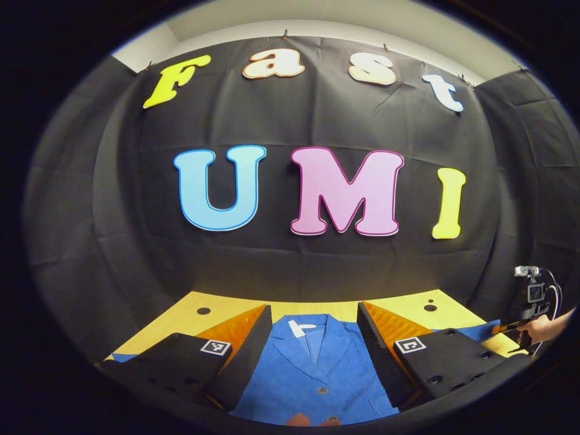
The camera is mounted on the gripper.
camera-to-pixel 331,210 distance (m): 0.60
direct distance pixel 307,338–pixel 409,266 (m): 0.50
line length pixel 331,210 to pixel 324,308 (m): 0.43
